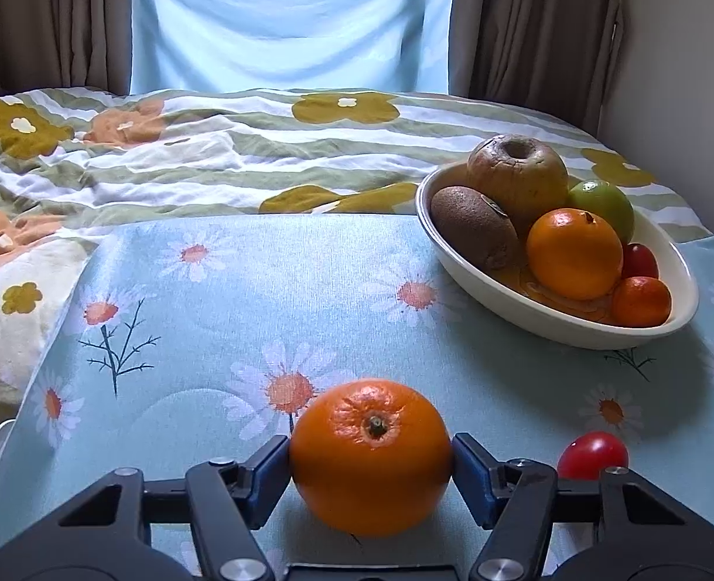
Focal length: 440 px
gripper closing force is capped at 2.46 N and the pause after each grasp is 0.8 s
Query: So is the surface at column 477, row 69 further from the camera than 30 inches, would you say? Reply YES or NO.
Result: YES
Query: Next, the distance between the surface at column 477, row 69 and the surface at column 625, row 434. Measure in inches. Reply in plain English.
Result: The estimated distance from the surface at column 625, row 434 to the surface at column 477, row 69 is 57 inches.
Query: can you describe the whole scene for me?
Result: a dark two-fingered gripper is holding an orange citrus fruit over a pale blue surface printed with daisies, with a small shiny red fruit nearby. a white bowl of mixed fruit sits at the right. behind it there's striped, flowery bedding, with brown curtains and a light blue panel at the back.
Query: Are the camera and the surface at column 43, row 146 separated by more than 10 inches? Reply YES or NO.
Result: YES
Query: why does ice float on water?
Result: ice is less dense than liquid water because water expands when it freezes.
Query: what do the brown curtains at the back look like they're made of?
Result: some kind of fabric
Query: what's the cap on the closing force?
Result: 2.46 N
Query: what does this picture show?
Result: a gripper holding an orange fruit on a daisy-print surface, with a bowl of fruit and some patterned bedding behind it.
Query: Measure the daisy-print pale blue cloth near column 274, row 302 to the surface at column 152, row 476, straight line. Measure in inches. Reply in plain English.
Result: The distance from the daisy-print pale blue cloth near column 274, row 302 to the surface at column 152, row 476 is 5 inches.
